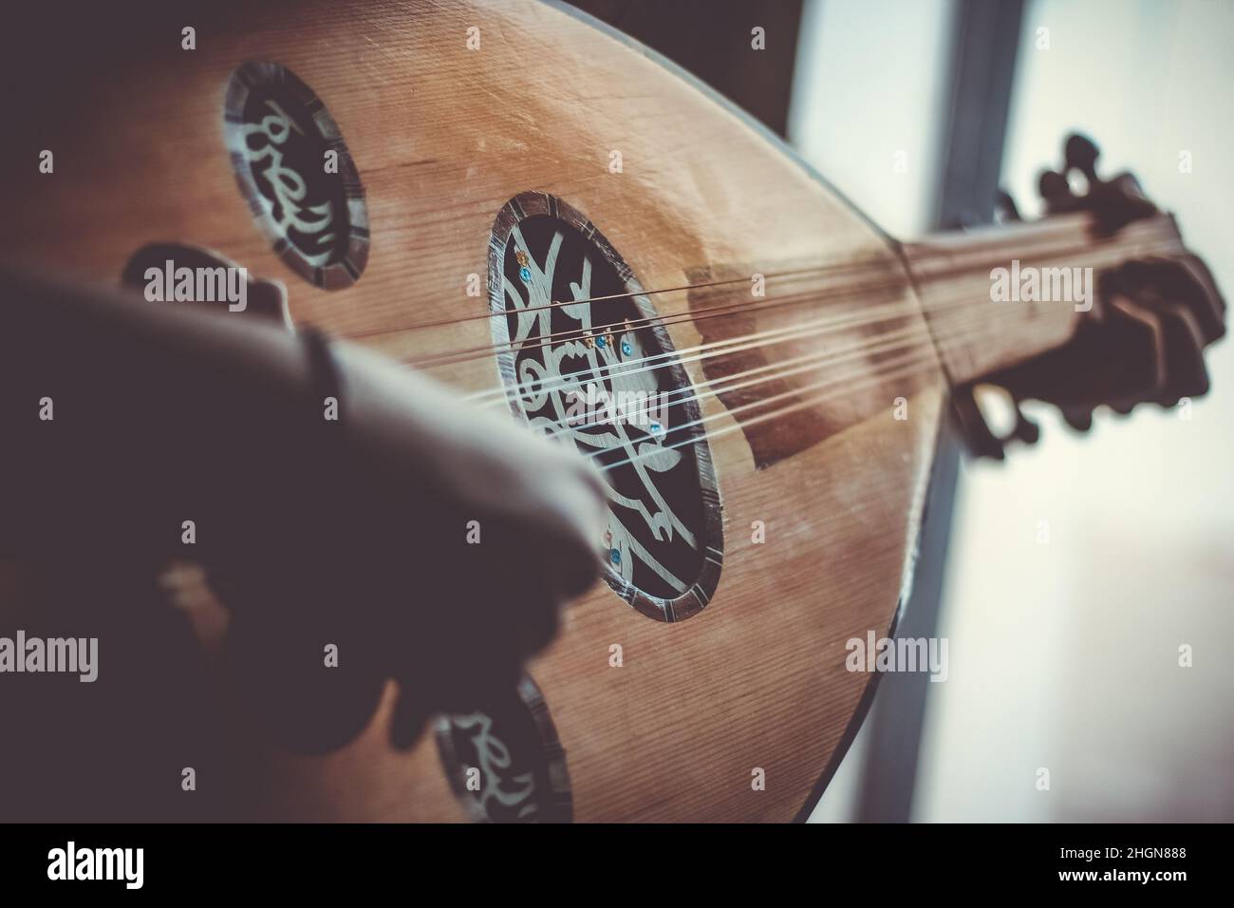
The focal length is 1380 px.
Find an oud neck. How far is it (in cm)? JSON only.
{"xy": [1019, 286], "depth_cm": 49.8}
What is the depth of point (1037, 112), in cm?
58.4
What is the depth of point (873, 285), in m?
0.460
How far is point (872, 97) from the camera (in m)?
0.533
